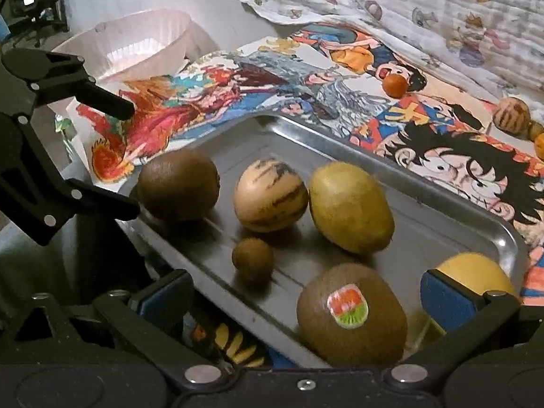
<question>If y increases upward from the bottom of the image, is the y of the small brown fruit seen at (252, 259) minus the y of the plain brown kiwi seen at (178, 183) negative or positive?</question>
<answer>Negative.</answer>
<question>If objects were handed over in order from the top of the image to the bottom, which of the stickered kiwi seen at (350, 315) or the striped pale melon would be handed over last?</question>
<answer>The stickered kiwi.</answer>
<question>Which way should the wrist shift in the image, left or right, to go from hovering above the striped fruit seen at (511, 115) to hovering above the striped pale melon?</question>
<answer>Left.</answer>
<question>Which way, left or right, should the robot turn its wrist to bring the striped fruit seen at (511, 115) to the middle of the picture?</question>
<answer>Right.</answer>
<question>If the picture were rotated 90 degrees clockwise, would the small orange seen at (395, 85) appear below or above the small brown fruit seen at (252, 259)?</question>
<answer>Below.</answer>
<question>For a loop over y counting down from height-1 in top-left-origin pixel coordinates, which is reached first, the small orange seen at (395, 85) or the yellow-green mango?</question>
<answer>The yellow-green mango.</answer>
